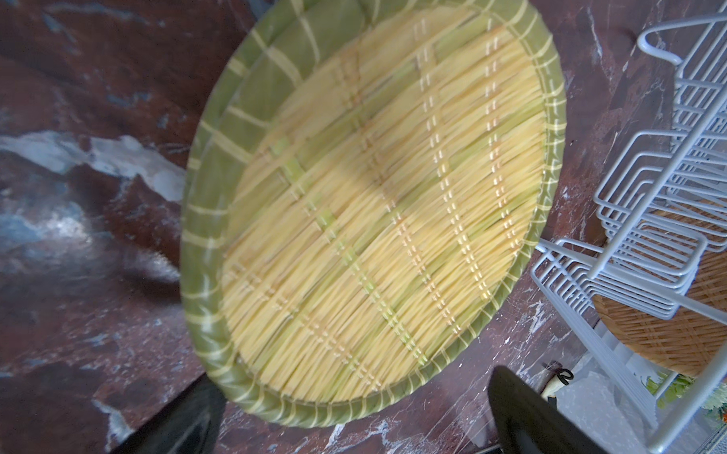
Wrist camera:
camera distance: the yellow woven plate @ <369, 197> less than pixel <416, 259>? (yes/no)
yes
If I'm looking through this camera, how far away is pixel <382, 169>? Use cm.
10.3 centimetres
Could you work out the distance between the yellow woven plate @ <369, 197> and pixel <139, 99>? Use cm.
7.6 centimetres
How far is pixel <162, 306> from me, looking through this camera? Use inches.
4.0 inches
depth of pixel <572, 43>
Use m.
0.160 metres
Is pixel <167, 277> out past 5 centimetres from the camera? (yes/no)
yes
